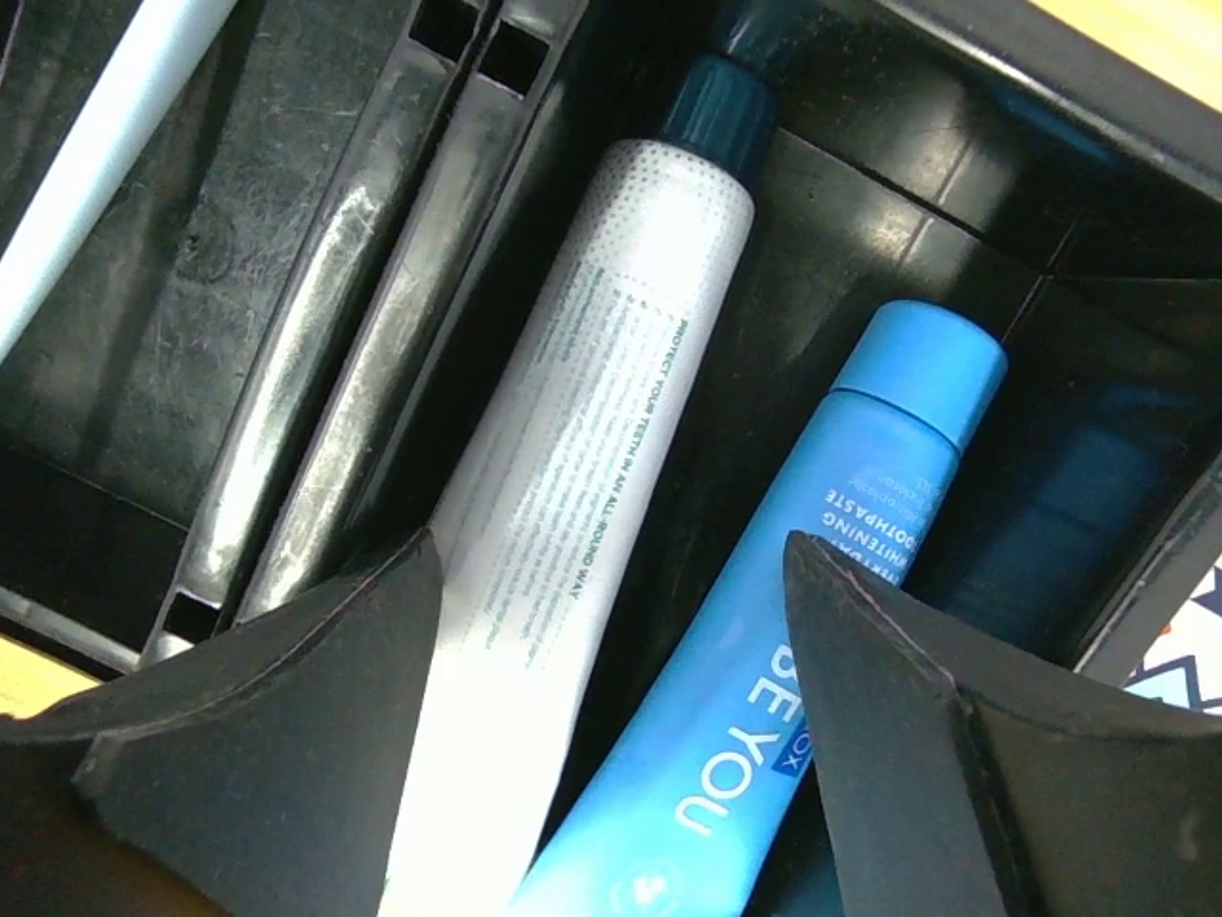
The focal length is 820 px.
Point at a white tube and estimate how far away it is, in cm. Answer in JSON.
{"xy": [539, 514], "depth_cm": 14.1}
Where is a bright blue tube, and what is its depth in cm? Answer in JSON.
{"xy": [657, 849], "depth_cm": 15.7}
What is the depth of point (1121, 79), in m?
0.104
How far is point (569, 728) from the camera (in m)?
0.151
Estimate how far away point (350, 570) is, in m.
0.119
